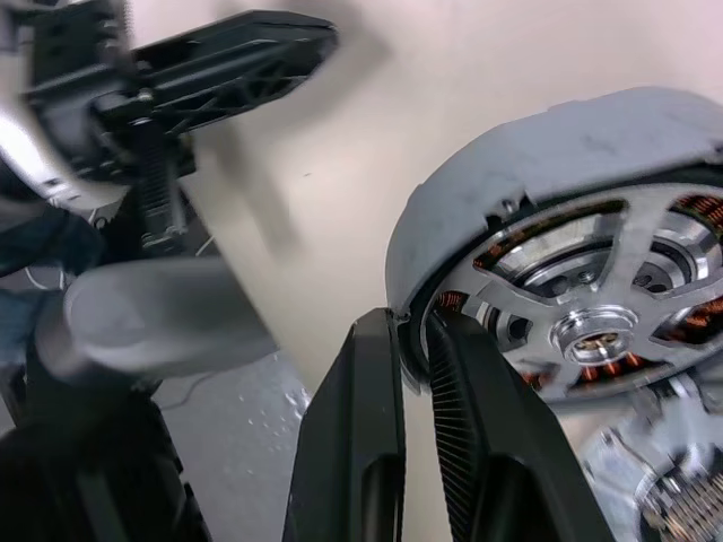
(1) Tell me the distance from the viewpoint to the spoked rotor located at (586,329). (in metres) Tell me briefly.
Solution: 0.09m, roughly.
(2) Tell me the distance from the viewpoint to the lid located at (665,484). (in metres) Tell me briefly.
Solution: 0.15m, roughly.
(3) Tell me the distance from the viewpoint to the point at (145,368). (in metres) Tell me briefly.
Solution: 0.28m, roughly.
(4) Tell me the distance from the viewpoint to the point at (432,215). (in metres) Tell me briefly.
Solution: 0.09m, roughly.
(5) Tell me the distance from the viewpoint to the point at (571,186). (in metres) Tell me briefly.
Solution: 0.07m, roughly.
